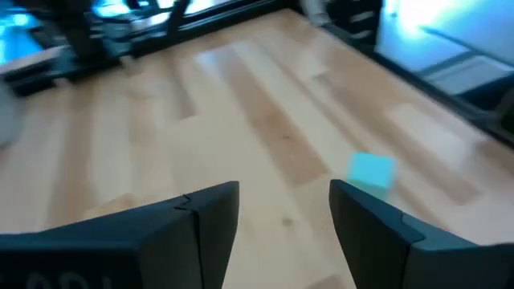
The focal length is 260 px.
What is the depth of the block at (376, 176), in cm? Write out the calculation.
Physical size ≈ 3.1 cm
Endpoints: (349, 171), (394, 180)
Size in the image = √((394 − 349)² + (180 − 171)²) = 46 px
Distance from the camera = focal length × physical size ÷ size in the image = 260 × 3.1 ÷ 46 = 17.5 cm
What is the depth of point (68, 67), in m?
0.420
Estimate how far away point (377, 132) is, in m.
0.252
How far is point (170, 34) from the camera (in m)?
0.450
